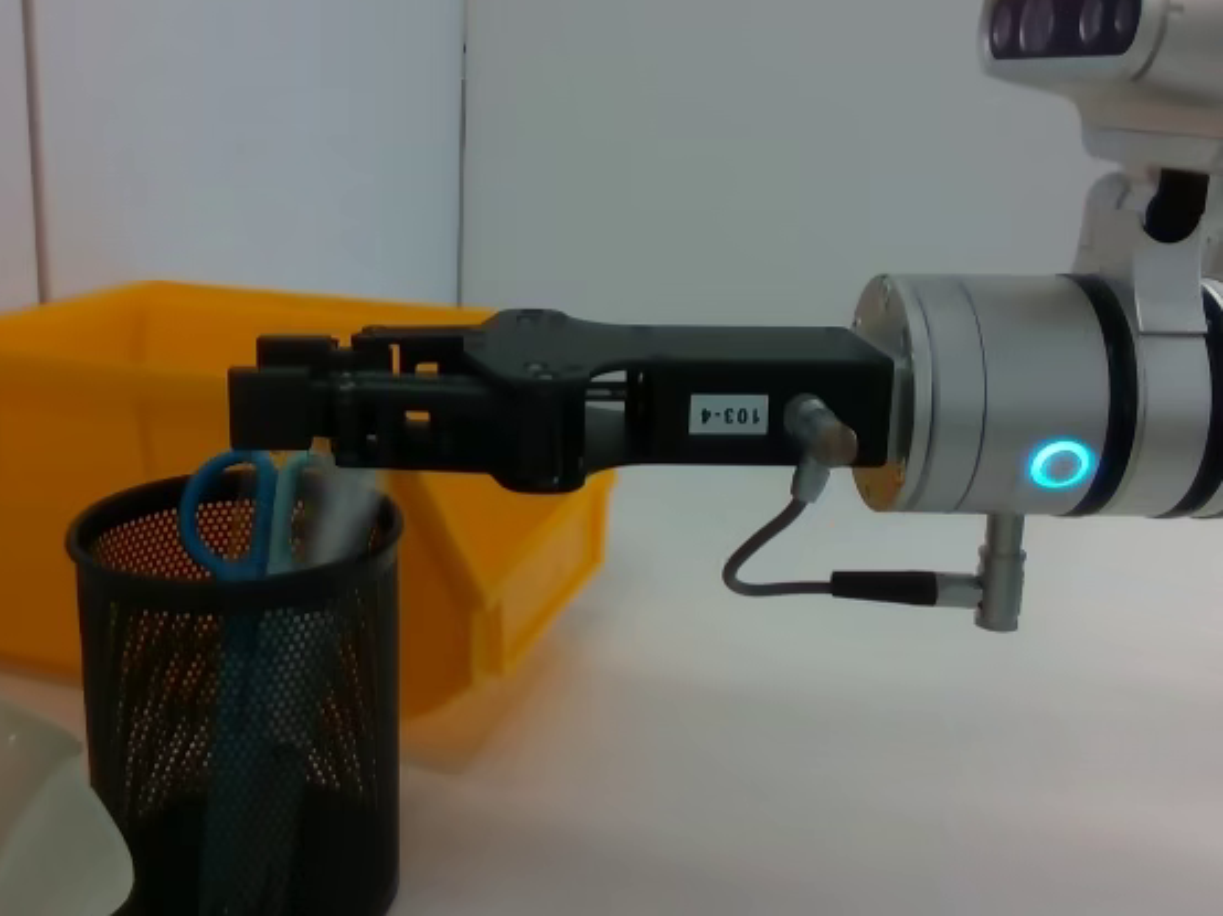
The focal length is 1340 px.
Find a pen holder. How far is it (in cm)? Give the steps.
Position in the image: (239, 696)
Edge pixels: (84, 697), (396, 697)
Apparent span = 396 - 84 = 312 px
True span ~ 7.5 cm
Depth = focal length * true span / apparent span = 1340 * 7.5 / 312 = 32.2 cm
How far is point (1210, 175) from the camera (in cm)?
29.0
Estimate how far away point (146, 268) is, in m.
0.594
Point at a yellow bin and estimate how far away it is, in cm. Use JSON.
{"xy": [71, 402], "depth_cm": 44.2}
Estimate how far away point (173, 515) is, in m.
0.369
